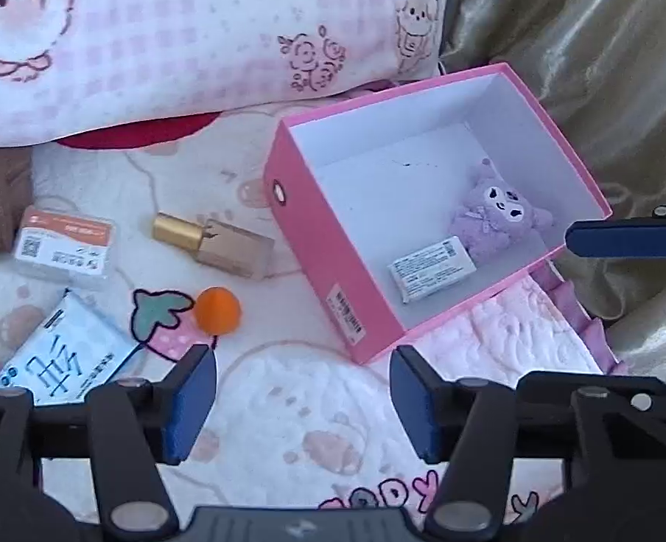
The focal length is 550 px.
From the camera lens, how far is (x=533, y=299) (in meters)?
0.58

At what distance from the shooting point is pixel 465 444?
0.269 feet

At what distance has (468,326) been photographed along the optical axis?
549mm

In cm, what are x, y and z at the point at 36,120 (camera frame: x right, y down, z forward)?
(-24.2, -12.0, 39.2)

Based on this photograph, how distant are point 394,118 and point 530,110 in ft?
0.51

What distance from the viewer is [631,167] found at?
2.576 ft

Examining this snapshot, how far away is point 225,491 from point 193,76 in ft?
1.24

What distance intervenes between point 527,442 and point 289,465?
0.37 m

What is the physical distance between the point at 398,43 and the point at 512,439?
616 millimetres

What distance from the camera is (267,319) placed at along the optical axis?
19.48 inches

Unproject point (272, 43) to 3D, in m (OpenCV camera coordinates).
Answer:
(-0.060, -0.235, 0.534)

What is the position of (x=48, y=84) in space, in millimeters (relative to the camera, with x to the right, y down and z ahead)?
(-226, -146, 378)

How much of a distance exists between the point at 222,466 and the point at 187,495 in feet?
0.13

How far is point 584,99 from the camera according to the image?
2.654 ft

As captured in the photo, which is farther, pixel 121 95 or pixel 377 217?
pixel 377 217

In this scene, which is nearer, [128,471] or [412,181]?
[128,471]

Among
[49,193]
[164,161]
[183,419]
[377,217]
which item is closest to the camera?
[183,419]

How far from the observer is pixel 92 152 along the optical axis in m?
0.50

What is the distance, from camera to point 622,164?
31.36 inches

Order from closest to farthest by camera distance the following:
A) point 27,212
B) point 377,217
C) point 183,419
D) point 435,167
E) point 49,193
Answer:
point 183,419 < point 27,212 < point 49,193 < point 377,217 < point 435,167

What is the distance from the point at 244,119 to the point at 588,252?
1.356 ft

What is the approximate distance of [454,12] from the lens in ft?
2.66

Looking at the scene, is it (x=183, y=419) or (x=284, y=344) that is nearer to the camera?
(x=183, y=419)
